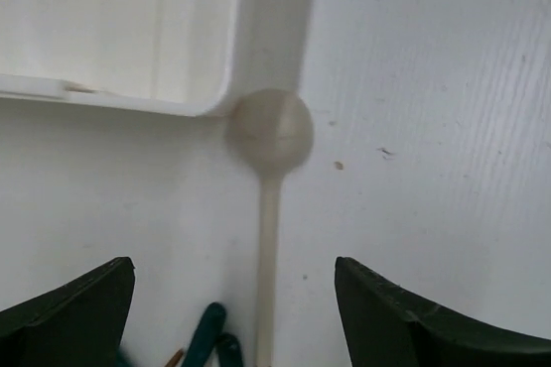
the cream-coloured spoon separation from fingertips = 11 cm
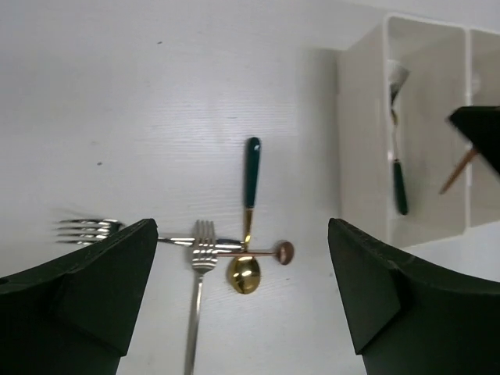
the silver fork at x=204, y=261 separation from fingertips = 21 cm
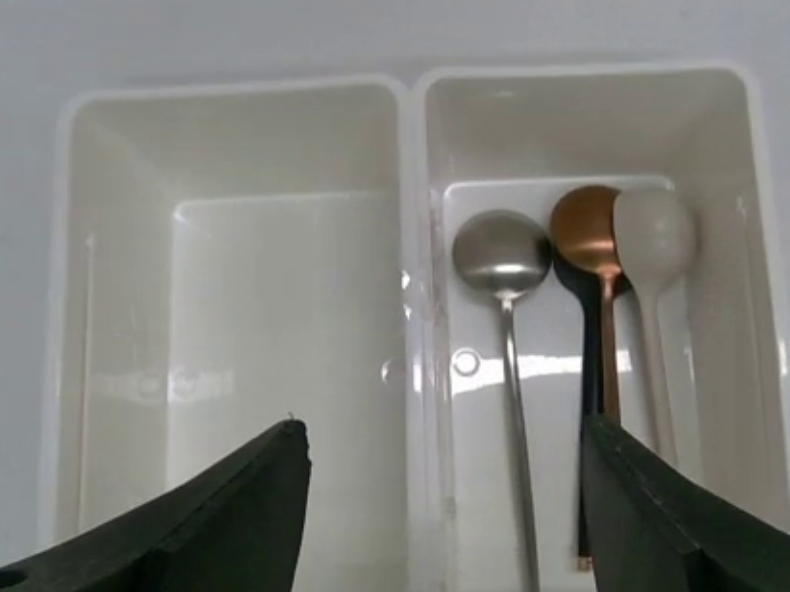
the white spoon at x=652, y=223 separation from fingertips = 23 cm
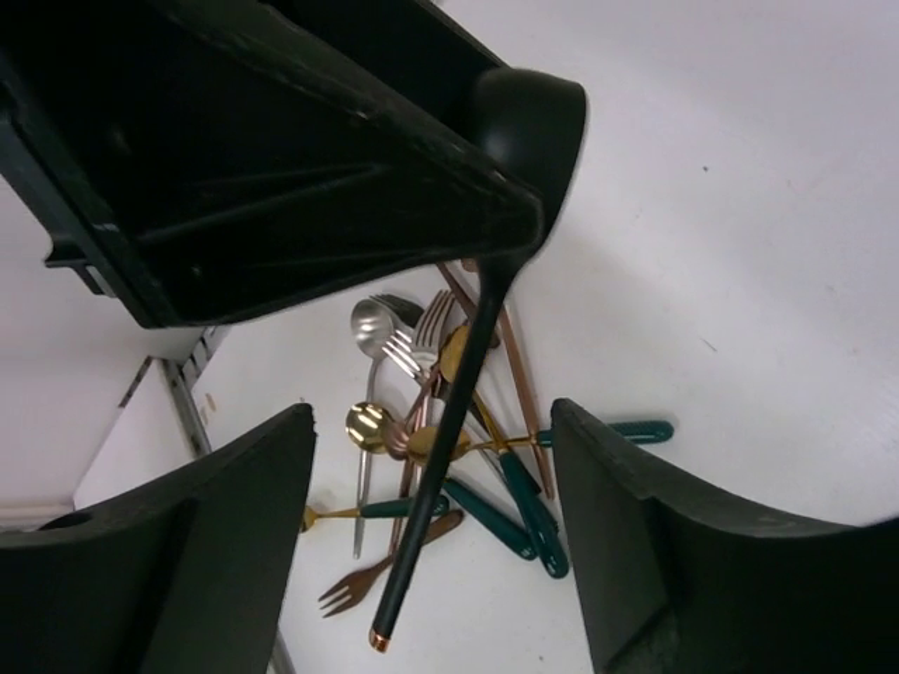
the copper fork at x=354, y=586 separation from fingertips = 35 cm
